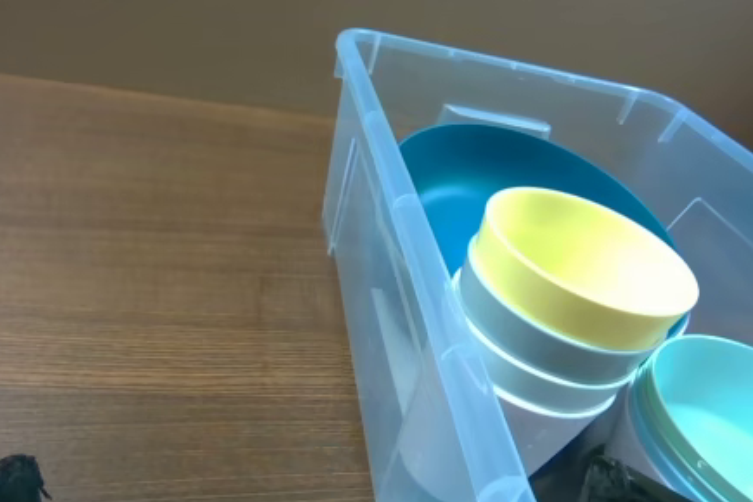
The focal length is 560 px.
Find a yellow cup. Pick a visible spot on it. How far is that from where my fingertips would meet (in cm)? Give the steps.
Where the fingertips would meet: at (309, 483), depth ≈ 9.5 cm
Yellow cup: at (580, 269), depth ≈ 22.4 cm
Ahead = object depth - fingertip depth = 22.4 - 9.5 = 12.9 cm
Right of the fingertips ≈ 10.7 cm
Down from the fingertips ≈ -4.0 cm
Distance = √(ahead² + right² + down²) = √(12.9² + 10.7² + (-4.0)²) = 17.2 cm
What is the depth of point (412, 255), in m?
0.204
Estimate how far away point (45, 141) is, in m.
0.458
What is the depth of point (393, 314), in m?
0.247
